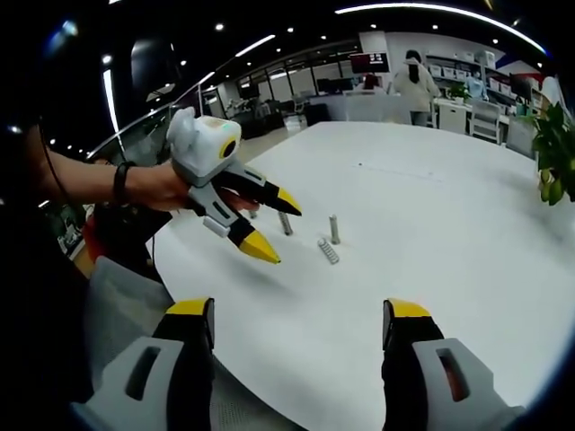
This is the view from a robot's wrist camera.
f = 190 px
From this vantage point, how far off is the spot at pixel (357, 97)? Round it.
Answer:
42 inches
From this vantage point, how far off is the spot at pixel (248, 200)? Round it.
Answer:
11 inches
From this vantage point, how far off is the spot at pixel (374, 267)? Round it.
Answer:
11 inches
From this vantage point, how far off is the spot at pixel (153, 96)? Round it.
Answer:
143 inches
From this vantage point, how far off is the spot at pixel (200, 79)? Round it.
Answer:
163 inches
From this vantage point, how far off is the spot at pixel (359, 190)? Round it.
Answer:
17 inches
